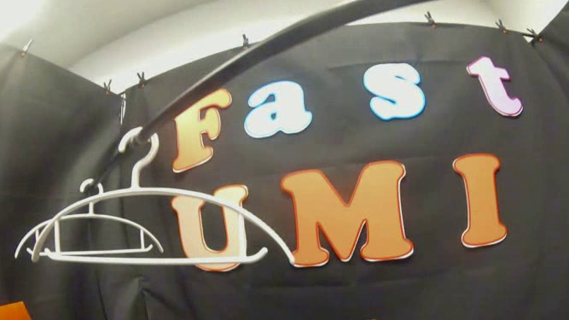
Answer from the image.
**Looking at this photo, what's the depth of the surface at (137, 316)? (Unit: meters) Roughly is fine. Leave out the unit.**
0.79

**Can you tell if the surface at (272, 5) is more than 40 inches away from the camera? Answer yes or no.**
yes

